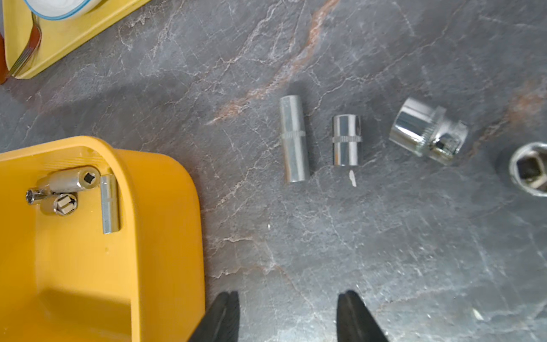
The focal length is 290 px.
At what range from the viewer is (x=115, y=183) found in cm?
25.4

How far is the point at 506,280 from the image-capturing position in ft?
0.428

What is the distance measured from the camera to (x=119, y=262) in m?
0.257

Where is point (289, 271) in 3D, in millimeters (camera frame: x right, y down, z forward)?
(10, 57, 184)

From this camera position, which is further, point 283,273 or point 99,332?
point 99,332

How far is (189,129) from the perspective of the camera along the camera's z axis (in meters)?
0.220

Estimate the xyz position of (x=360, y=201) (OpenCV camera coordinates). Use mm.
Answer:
(49, 15, 160)

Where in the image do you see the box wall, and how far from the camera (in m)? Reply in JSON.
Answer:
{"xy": [169, 243], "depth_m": 0.176}

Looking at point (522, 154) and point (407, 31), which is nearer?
point (522, 154)

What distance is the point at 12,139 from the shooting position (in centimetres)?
35.5

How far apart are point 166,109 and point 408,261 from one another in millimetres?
198

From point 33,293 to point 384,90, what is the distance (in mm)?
377

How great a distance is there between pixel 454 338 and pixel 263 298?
0.107 metres

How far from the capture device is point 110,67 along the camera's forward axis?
0.263 m

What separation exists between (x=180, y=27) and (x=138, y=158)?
10.7 centimetres

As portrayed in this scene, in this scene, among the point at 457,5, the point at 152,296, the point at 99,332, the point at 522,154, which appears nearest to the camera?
the point at 522,154

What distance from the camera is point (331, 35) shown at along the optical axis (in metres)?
0.164

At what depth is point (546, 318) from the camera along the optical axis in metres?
0.125
